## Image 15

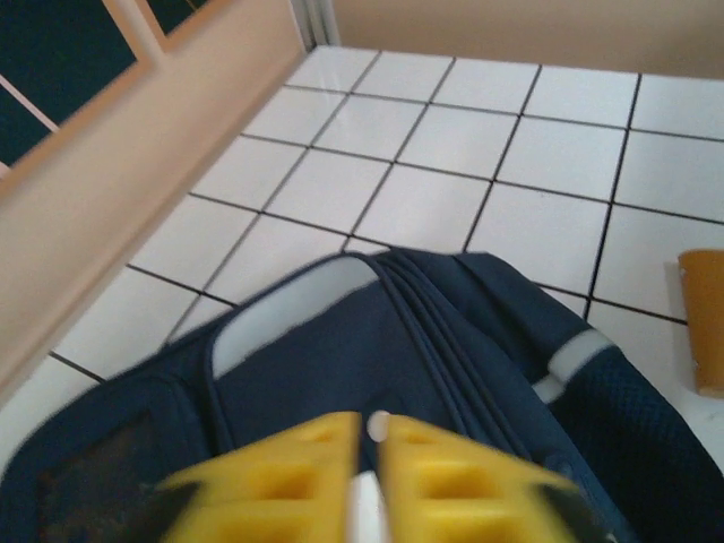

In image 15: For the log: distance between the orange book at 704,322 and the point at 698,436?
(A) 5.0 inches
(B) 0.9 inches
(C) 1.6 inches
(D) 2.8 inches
(D) 2.8 inches
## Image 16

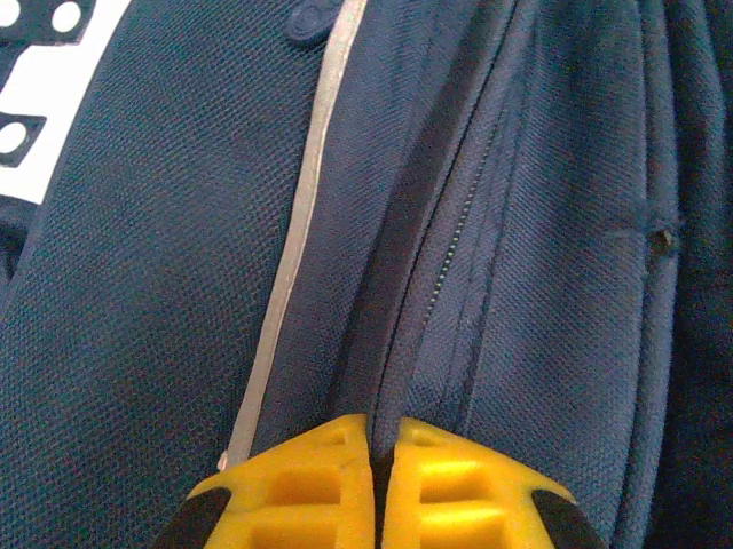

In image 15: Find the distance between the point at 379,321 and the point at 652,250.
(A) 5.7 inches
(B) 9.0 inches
(B) 9.0 inches
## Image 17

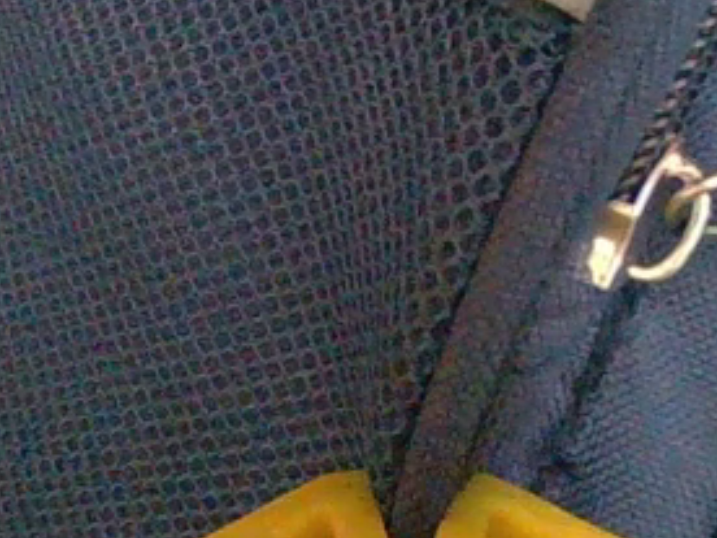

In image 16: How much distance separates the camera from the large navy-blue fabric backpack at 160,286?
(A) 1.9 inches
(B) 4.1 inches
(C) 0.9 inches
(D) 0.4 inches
(B) 4.1 inches
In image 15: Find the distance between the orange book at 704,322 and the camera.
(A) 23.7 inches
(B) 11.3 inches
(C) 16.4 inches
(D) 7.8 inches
(B) 11.3 inches
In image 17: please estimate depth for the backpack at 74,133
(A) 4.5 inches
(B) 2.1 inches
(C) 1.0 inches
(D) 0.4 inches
(A) 4.5 inches
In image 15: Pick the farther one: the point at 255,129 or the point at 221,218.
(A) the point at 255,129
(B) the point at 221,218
(A) the point at 255,129
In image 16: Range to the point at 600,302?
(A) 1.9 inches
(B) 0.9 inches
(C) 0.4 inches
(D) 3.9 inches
(D) 3.9 inches
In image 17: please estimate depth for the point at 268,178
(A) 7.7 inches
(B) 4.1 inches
(B) 4.1 inches
